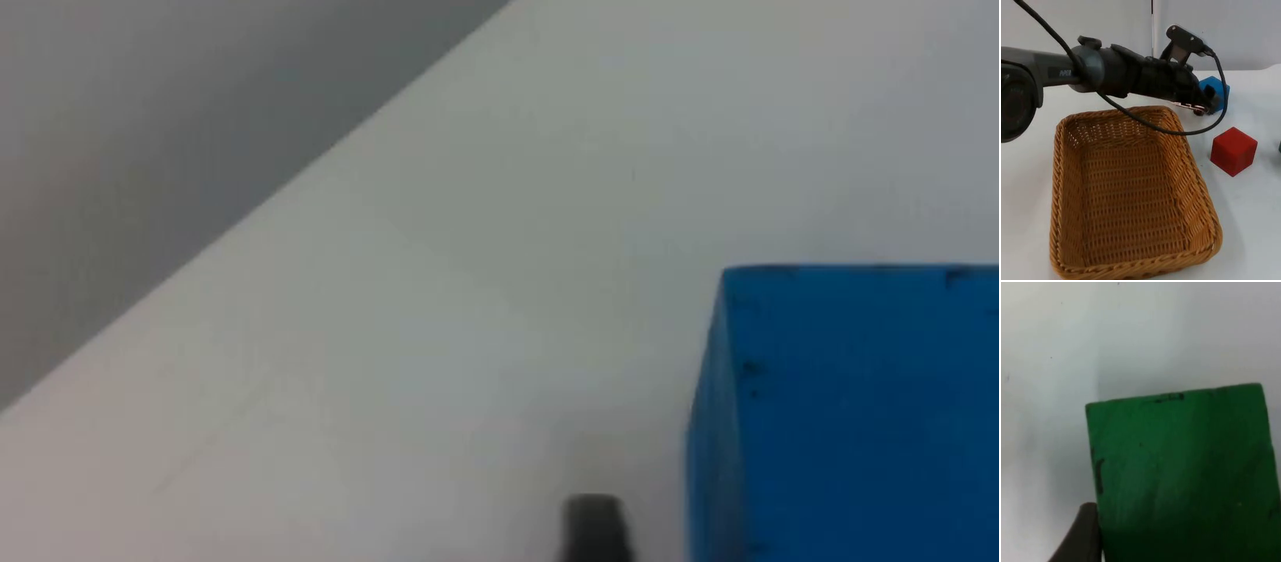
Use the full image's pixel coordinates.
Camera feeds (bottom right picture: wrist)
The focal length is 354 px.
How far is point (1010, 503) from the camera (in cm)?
15.6
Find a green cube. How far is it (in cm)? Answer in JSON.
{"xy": [1180, 475], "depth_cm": 9.8}
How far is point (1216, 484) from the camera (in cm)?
9.7
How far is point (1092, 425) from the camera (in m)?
0.102
